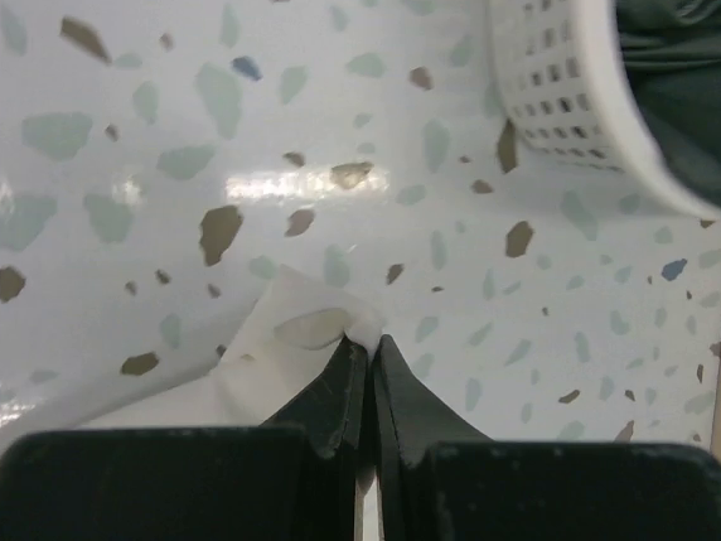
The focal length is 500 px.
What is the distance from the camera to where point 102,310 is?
0.611 ft

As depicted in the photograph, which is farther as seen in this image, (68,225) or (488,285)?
(488,285)

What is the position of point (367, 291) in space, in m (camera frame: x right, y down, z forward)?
(0.003, 0.010, 0.220)

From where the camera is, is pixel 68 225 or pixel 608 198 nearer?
pixel 68 225

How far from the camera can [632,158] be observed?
147 mm

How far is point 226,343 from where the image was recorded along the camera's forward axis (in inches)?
7.98

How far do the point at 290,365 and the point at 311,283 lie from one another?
0.035 m

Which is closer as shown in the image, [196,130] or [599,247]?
[196,130]

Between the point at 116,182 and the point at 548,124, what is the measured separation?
165mm

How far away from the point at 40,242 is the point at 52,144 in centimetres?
3.5

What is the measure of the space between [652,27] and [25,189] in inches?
9.15

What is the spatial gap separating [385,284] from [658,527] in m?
0.194

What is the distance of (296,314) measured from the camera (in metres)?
0.204

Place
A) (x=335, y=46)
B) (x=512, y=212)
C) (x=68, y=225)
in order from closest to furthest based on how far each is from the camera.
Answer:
(x=68, y=225) < (x=335, y=46) < (x=512, y=212)

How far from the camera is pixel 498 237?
0.781 feet

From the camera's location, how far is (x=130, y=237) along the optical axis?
7.33 inches

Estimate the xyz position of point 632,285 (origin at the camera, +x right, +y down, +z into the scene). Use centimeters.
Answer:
(15.2, 0.8, 27.1)

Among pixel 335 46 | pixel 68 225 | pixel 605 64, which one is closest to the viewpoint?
pixel 605 64

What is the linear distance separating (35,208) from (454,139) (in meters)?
0.167

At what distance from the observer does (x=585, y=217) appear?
25.4 cm

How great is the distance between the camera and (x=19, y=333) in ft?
0.585

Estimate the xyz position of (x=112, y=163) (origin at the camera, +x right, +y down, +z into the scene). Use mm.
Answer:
(-89, -38, 181)

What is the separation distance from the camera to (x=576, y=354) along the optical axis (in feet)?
0.867
